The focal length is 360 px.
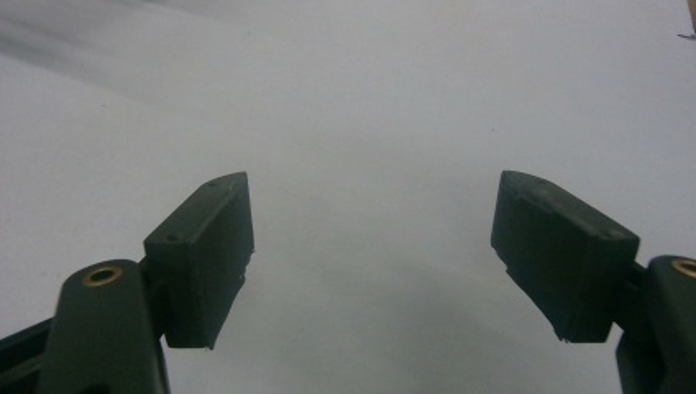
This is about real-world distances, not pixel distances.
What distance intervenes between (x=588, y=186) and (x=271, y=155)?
13.7 centimetres

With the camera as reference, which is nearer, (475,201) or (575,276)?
(575,276)

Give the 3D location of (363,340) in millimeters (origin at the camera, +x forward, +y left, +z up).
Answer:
(114, -5, -46)

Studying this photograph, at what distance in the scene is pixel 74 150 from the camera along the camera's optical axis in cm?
14.9

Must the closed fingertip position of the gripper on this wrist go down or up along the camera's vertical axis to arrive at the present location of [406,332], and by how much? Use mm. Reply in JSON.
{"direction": "down", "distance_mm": 38}

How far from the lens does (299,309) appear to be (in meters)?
0.119

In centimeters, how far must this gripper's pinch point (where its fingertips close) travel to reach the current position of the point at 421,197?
4.0

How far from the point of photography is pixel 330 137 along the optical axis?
0.525 feet

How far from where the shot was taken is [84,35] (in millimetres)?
190

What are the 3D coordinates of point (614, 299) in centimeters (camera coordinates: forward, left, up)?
(7.2, -5.4, -2.1)

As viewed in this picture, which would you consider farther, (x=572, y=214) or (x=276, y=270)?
(x=276, y=270)

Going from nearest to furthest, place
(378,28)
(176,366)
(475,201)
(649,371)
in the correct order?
(649,371) → (176,366) → (475,201) → (378,28)

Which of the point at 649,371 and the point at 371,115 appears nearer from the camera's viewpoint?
the point at 649,371

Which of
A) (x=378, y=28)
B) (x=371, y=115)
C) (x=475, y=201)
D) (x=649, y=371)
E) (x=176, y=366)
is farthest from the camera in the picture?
(x=378, y=28)

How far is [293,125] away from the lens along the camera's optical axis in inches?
6.40

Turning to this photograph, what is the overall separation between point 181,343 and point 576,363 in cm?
11.8

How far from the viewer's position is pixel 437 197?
14.6 cm

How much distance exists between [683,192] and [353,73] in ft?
0.519

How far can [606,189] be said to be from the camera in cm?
15.2

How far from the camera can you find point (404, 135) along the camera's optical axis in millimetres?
163

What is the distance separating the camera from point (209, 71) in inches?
7.06

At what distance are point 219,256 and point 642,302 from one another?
84 millimetres

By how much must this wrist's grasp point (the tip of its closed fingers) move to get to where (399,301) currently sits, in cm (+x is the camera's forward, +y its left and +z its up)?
(1.0, -0.9, -2.9)

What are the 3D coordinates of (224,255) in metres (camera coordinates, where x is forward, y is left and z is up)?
(0.080, 0.028, -0.013)

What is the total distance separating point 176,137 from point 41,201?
0.178 feet

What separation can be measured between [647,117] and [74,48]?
0.966 feet

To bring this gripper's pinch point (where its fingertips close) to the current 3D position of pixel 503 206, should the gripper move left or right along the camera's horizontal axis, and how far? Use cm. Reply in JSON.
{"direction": "right", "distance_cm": 3.3}
